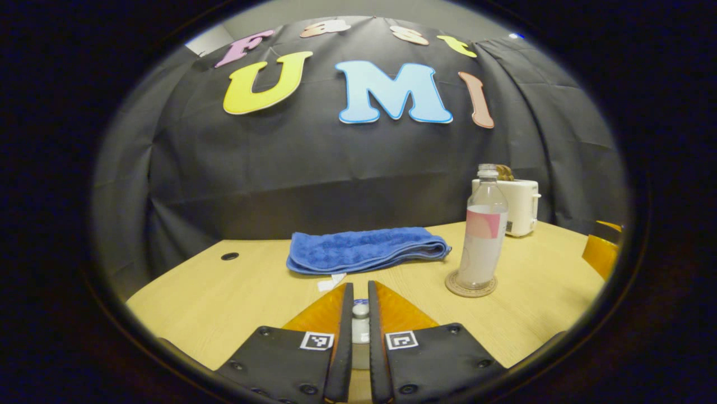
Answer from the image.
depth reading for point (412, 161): 52.6 cm.
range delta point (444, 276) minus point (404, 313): 18.9 cm.
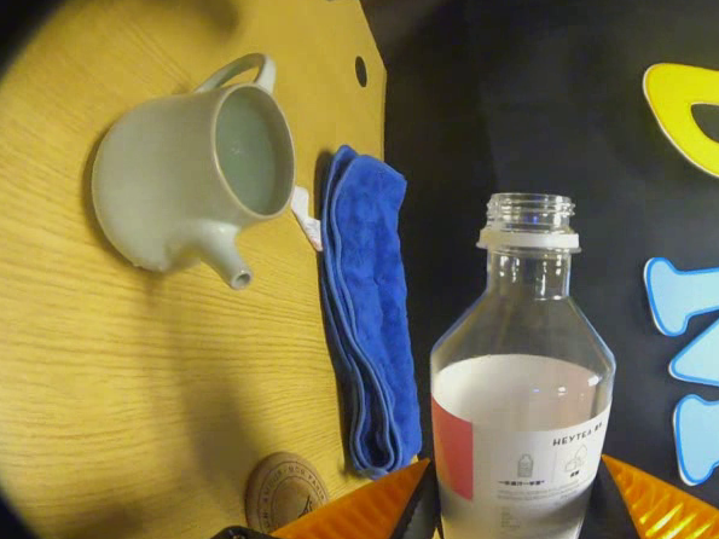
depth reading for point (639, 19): 43.9 cm.
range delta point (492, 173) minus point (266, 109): 40.4 cm.
